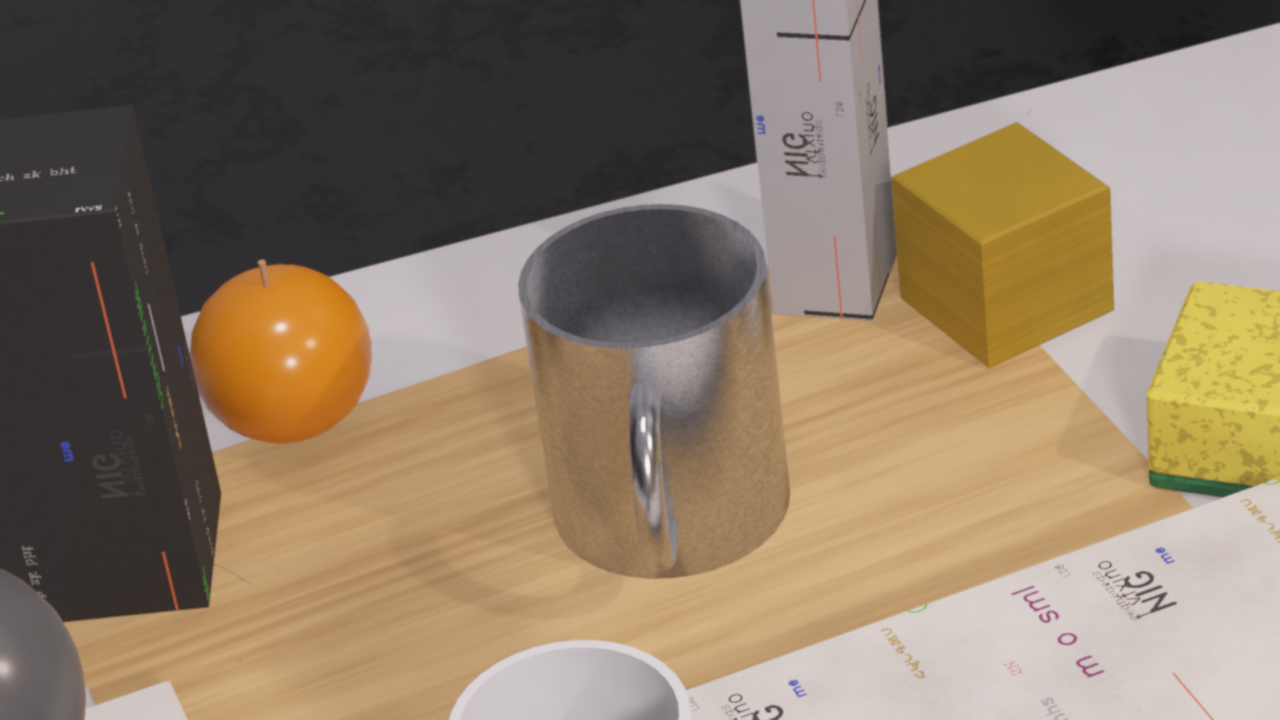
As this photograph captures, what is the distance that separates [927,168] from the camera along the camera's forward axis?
1237mm

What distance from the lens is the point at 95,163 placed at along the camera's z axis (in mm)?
1096

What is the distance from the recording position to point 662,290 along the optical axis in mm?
1183

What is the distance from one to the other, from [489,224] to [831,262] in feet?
4.077

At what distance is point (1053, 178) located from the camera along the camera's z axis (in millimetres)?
1224

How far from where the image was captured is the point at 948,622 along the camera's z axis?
109.2 cm

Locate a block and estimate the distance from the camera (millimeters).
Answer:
(1004,243), 1203 millimeters

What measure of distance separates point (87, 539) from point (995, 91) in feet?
4.884

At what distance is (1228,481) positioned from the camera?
3.782 ft

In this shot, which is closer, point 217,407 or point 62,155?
point 62,155

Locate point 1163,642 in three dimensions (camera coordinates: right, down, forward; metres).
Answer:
(0.162, 0.088, 1.073)

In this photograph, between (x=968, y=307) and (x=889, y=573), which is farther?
(x=968, y=307)

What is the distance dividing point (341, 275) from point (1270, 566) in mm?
400

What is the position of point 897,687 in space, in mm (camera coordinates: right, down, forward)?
(80, 101, 1070)

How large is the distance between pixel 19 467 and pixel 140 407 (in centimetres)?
4.8

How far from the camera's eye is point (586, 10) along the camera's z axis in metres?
2.705

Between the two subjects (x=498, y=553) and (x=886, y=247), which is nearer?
(x=498, y=553)

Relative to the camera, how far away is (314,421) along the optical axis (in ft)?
3.988
